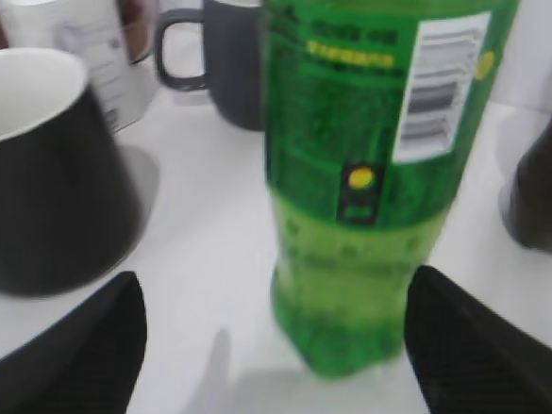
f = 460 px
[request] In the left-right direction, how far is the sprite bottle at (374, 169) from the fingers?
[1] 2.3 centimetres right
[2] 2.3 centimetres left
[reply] [1] 2.3 centimetres right
